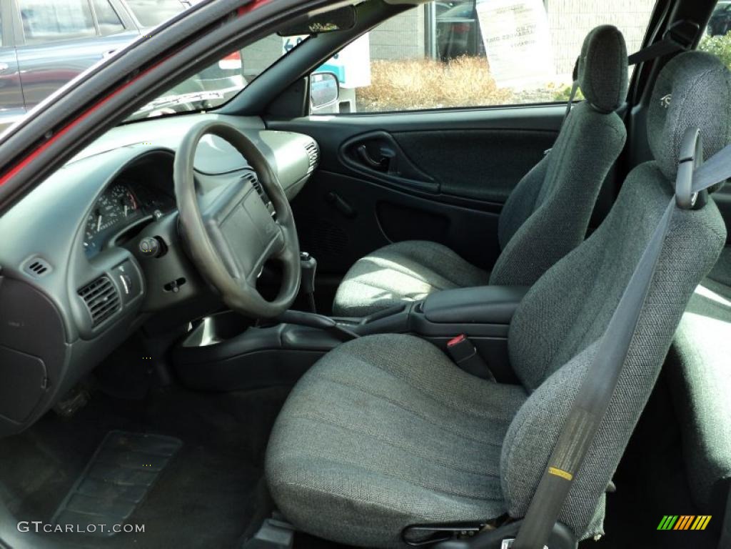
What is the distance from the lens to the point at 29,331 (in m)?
1.42

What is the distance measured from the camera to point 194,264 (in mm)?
1672

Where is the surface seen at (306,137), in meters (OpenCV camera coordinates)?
(-0.23, -0.54, 2.93)

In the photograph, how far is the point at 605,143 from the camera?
188cm

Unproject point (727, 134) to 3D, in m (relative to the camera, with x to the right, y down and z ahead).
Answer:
(0.55, -0.21, 1.12)

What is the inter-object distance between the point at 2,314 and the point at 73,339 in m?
0.14

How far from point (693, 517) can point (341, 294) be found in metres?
1.25

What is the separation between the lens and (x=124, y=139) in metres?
2.10

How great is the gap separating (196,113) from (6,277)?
1550 mm

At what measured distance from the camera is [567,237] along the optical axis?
1.95 metres

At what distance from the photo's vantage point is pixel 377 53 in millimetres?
2656

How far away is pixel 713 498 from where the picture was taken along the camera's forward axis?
1231mm

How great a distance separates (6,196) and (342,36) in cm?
183

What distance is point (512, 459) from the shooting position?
1.16 m

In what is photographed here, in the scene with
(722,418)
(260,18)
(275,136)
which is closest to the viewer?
(260,18)

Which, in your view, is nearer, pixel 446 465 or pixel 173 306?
pixel 446 465

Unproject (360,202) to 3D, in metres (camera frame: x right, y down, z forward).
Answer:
(-0.02, -0.29, 3.00)

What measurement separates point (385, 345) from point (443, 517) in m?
0.61

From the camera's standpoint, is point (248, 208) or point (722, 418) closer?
point (722, 418)

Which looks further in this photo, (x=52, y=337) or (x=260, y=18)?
(x=52, y=337)

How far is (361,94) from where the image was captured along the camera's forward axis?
9.72 ft

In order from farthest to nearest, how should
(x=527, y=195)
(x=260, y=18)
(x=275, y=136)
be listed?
(x=275, y=136) → (x=527, y=195) → (x=260, y=18)

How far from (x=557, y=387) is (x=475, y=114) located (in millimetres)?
1884
